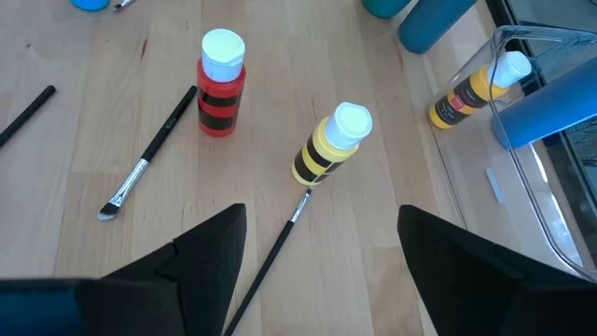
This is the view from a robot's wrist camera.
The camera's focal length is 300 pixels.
Prompt: Is the red striped bottle at 221,84's pixel column index in the image lower than the yellow striped bottle at 330,140's?
Response: yes

Prompt: From the camera's perspective, should a hand pushing the red striped bottle at 221,84 sideways toward the gripper start on its right or left side?
Response: left

Prompt: Which of the yellow striped bottle at 330,140 or the thin paintbrush at 266,267 would a wiper moving upward from the image's bottom border reach sooner?
Response: the thin paintbrush

